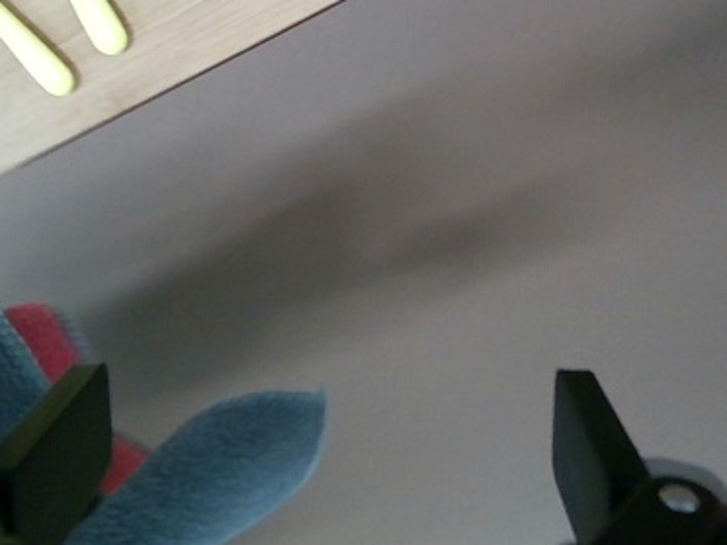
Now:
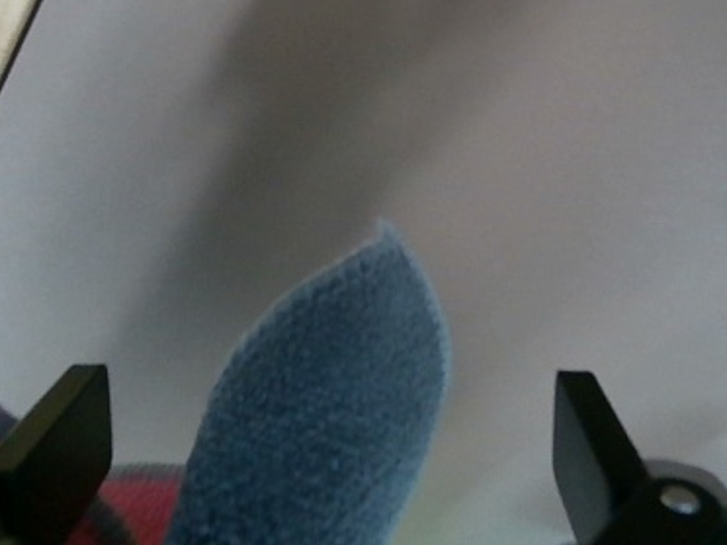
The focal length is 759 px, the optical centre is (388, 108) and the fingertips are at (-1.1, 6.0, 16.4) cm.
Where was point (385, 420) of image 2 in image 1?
[265, 479]
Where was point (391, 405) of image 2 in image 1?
[272, 474]
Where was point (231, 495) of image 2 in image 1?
[161, 483]
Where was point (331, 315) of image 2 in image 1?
[274, 414]
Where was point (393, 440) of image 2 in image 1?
[263, 491]
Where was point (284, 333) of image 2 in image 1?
[249, 408]
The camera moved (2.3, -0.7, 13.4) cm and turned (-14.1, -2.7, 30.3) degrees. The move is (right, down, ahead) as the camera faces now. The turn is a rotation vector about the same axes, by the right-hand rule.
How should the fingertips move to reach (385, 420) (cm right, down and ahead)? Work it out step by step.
Same point in image 1: (265, 479)
Lens distortion: small
Without the rotation = (265, 479) rotated by (14.1, 2.7, -30.3) degrees = (449, 277)
Shift in y = 277 - 420 = -143 px
Pixels from centre = 277 - 108 = 169 px
Depth = (focal length * move down - pixels from centre * move ahead) / shift = (759 * (-0.7) - 169 * 13.4) / (-143) = (-531.3 - 2264.6) / (-143) = -2795.9 / (-143) = 19.6 cm
Right of the camera = (x - centre x) * depth / focal length = (385 - 388) * 19.6 / 759 = -0.1 cm
Down from the camera = (y - centre y) * depth / focal length = (420 - 108) * 19.6 / 759 = 8.1 cm
Offset = (right, down, depth) - fingertips = (-0.1, 8.1, 19.6) - (-1.1, 6.0, 16.4) = (1.0, 2.1, 3.2) cm
Between the fingers? no
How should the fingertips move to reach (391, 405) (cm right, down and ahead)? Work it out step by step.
Same point in image 1: (272, 474)
Lens distortion: small
Without the rotation = (272, 474) rotated by (14.1, 2.7, -30.3) degrees = (452, 270)
Shift in y = 270 - 405 = -135 px
Pixels from centre = 270 - 108 = 162 px
Depth = (focal length * move down - pixels from centre * move ahead) / shift = (759 * (-0.7) - 162 * 13.4) / (-135) = (-531.3 - 2170.8) / (-135) = -2702.1 / (-135) = 20.0 cm
Right of the camera = (x - centre x) * depth / focal length = (391 - 388) * 20.0 / 759 = 0.1 cm
Down from the camera = (y - centre y) * depth / focal length = (405 - 108) * 20.0 / 759 = 7.8 cm
Offset = (right, down, depth) - fingertips = (0.1, 7.8, 20.0) - (-1.1, 6.0, 16.4) = (1.2, 1.8, 3.6) cm
Between the fingers? no
